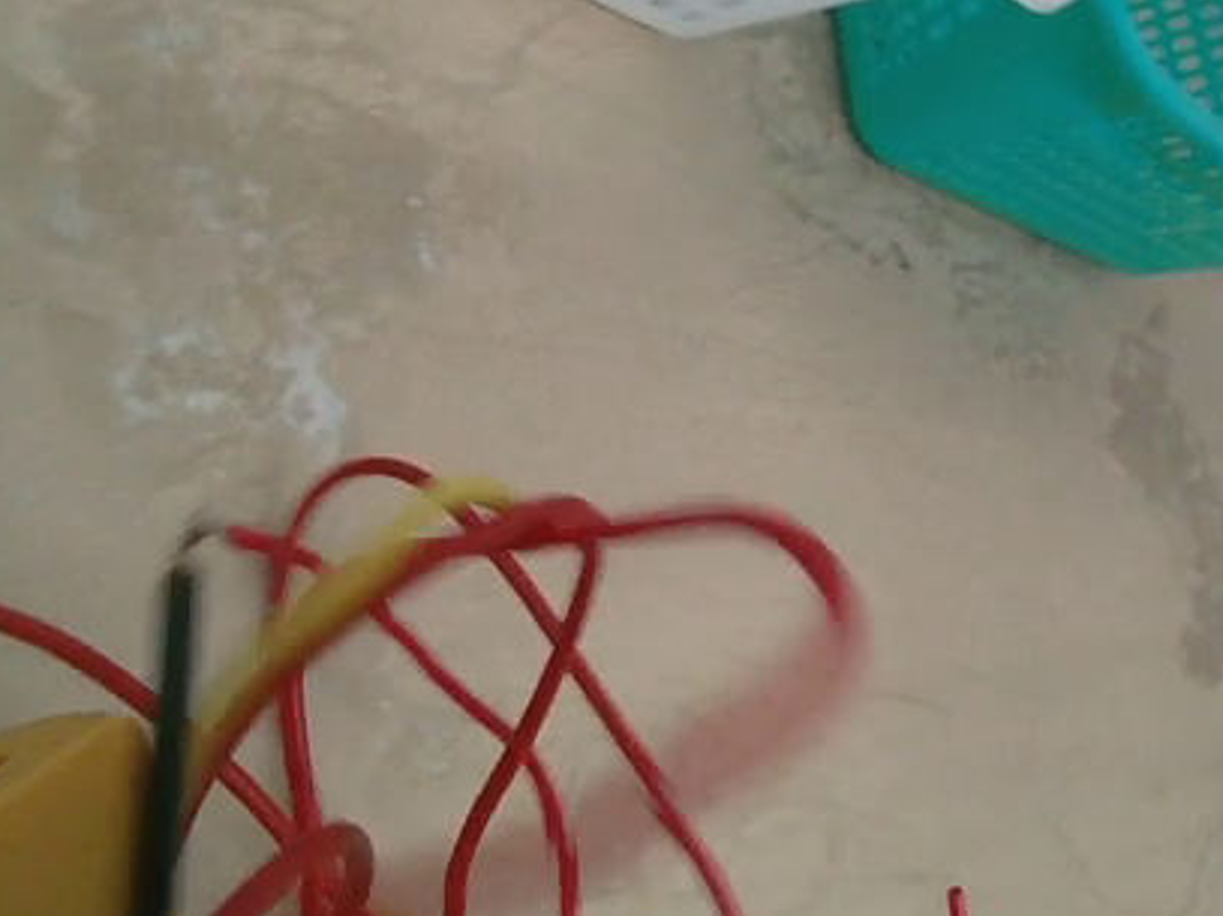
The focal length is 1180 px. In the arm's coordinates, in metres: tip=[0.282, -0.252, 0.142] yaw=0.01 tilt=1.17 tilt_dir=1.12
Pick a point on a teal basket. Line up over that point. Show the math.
Teal basket: pixel (1161, 124)
Spot straight below the gripper: (95, 848)
Gap right in the picture ≈ 0.186 m
Gap up in the picture ≈ 0.186 m
Picture right, in the arm's axes = (cos(yaw), sin(yaw)) = (cos(0.01), sin(0.01)) = (1.000, 0.010)
Picture up, in the arm's axes = (-sin(yaw), cos(yaw)) = (-0.010, 1.000)
Move = gap right * picture right + gap up * picture up = 0.186 * (1.000, 0.010) + 0.186 * (-0.010, 1.000) = (0.184, 0.188) m
New position = tip + move = (0.282, -0.252) + (0.184, 0.188) = (0.466, -0.064) m
Length of the move = sqrt(0.184^2 + 0.188^2) = 0.263 m
Already lined up (within 0.02 m)? 0.263 >= 0.02, so no
